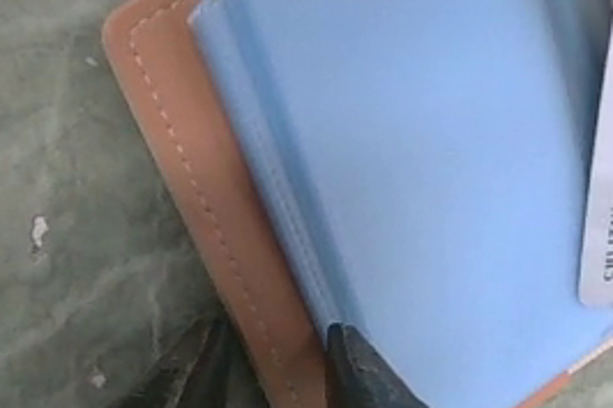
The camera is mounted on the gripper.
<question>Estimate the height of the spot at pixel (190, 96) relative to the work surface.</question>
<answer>0.0 centimetres</answer>
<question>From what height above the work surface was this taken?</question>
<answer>13.9 centimetres</answer>
